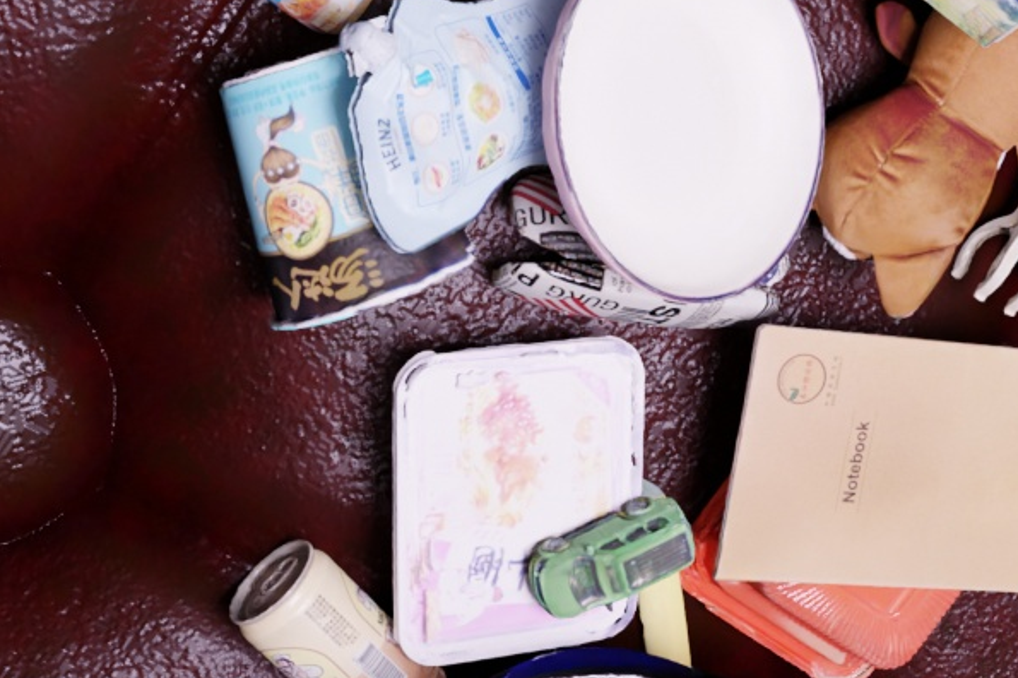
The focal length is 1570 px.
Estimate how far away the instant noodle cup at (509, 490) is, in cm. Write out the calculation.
Edge pixels: (519, 343), (519, 653)
Physical size ≈ 16.9 cm
Apparent size = 653 − 343 = 310 px
Depth = focal length × physical size ÷ apparent size = 1570 × 16.9 ÷ 310 = 85.6 cm
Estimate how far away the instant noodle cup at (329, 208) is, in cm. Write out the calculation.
Edge pixels: (304, 56), (377, 306)
Physical size ≈ 12.7 cm
Apparent size = √((377 − 304)² + (306 − 56)²) = 260 px
Depth = focal length × physical size ÷ apparent size = 1570 × 12.7 ÷ 260 = 76.7 cm
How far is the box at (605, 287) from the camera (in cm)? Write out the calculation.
Edge pixels: (511, 212), (778, 305)
Physical size ≈ 15.4 cm
Apparent size = √((778 − 511)² + (305 − 212)²) = 283 px
Depth = focal length × physical size ÷ apparent size = 1570 × 15.4 ÷ 283 = 85.4 cm
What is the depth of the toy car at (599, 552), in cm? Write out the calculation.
Edge pixels: (531, 593), (687, 521)
Physical size ≈ 9.1 cm
Apparent size = √((687 − 531)² + (593 − 521)²) = 172 px
Depth = focal length × physical size ÷ apparent size = 1570 × 9.1 ÷ 172 = 83.1 cm
